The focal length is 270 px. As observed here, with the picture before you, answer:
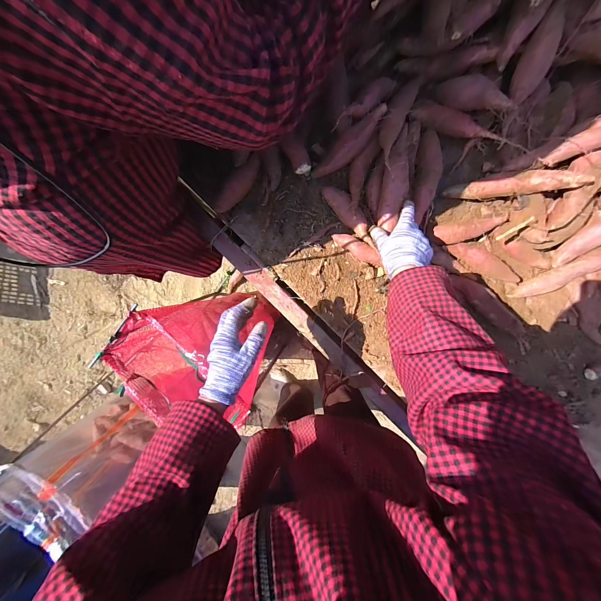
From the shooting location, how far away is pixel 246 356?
1.258 ft

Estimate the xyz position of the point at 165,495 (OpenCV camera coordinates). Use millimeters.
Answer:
(-155, 224, 313)

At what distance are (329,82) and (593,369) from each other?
77.8cm

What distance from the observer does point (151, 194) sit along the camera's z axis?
1.275ft

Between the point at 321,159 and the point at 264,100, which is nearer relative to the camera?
the point at 264,100

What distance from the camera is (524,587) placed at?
133mm

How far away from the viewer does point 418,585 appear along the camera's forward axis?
0.19 m

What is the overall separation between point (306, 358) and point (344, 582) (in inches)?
45.56

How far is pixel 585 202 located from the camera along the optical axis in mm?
463

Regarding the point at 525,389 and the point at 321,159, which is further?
the point at 321,159

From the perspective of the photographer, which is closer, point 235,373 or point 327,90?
point 235,373

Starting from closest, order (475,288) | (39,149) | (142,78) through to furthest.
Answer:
(142,78)
(39,149)
(475,288)

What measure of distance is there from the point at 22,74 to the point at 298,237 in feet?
1.40

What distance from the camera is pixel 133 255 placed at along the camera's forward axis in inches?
17.06

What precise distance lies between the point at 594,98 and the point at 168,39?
0.71 meters

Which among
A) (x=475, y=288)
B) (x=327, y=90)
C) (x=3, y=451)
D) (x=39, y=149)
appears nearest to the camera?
(x=39, y=149)

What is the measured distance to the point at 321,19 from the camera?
28.0cm

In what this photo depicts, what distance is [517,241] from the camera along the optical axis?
52.2cm

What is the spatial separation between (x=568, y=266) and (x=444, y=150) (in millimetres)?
320

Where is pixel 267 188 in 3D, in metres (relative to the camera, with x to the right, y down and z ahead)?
(-0.065, -0.224, 0.545)

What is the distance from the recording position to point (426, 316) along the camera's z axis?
353 millimetres

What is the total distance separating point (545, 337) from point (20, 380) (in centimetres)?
218.2

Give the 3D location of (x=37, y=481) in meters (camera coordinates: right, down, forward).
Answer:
(-0.653, 0.451, 0.678)
